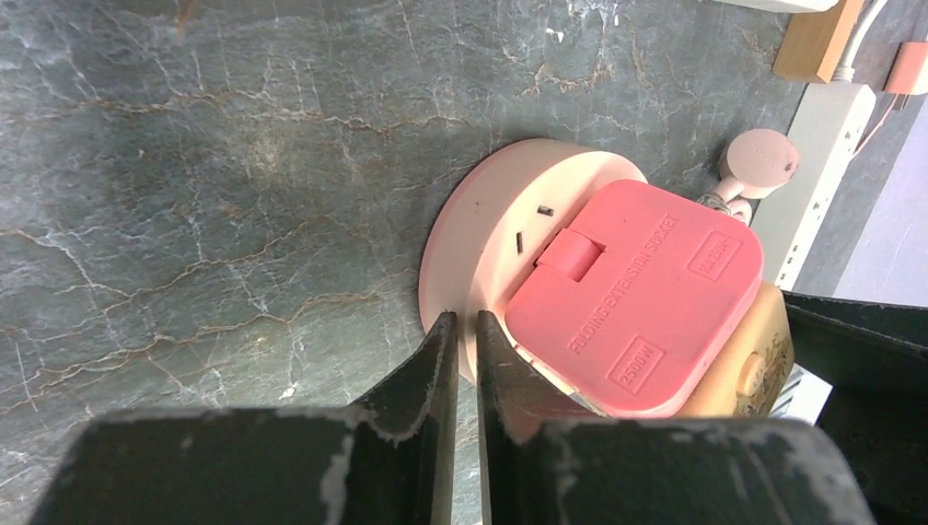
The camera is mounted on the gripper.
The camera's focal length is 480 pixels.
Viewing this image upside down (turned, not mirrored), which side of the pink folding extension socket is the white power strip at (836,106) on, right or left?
left

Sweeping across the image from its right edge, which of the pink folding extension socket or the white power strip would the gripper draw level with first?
the white power strip

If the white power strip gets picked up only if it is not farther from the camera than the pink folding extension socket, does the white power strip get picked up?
no

